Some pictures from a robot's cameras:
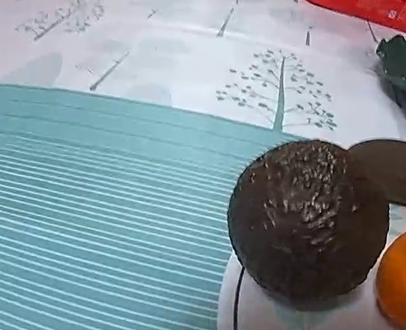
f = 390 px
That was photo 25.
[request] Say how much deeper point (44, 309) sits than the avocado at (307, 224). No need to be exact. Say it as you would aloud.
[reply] two centimetres
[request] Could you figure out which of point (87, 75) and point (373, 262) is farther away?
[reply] point (87, 75)
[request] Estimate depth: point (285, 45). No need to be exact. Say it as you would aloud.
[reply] thirty-five centimetres
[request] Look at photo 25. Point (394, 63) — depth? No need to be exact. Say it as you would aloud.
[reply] thirty-two centimetres
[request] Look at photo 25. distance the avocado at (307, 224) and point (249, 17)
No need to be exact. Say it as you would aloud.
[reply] thirty-four centimetres
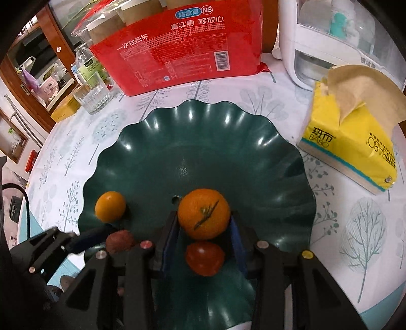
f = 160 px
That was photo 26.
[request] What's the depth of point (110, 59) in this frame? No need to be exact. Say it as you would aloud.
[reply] seventeen centimetres
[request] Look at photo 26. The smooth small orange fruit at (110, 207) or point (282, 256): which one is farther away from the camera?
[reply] the smooth small orange fruit at (110, 207)
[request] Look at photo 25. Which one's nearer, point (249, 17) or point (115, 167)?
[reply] point (115, 167)
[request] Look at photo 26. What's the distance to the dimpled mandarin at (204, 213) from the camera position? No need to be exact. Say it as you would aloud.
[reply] ten centimetres
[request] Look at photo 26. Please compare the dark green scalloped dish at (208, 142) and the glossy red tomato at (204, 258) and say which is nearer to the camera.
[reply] the glossy red tomato
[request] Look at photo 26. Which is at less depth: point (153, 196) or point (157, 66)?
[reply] point (153, 196)
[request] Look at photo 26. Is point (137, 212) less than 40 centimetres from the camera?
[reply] yes
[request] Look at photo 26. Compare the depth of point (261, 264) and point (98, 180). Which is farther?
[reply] point (98, 180)
